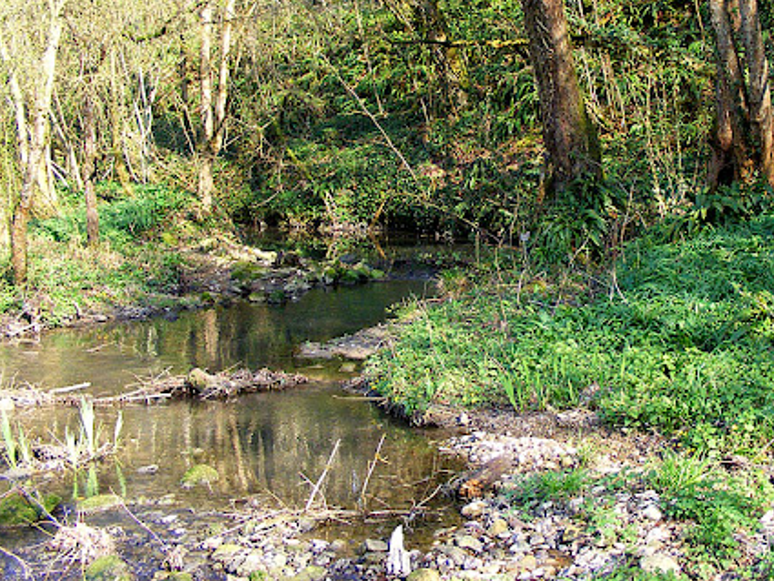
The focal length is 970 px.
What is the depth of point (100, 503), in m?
6.39
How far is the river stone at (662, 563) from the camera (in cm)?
486.5
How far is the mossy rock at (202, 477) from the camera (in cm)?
688.3
